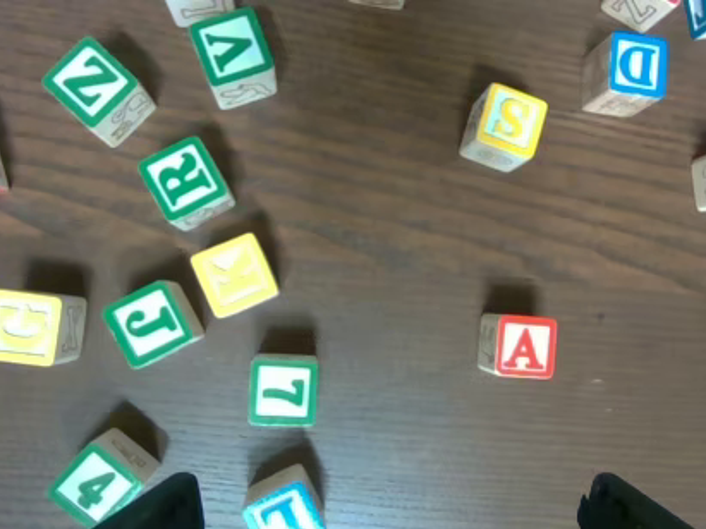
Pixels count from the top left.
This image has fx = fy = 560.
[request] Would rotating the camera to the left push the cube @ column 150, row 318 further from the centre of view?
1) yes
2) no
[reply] 2) no
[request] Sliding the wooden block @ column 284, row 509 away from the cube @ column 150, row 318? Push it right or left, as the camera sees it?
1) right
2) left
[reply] 1) right
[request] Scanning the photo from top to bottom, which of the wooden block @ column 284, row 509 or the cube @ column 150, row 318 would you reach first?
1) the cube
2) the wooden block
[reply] 1) the cube
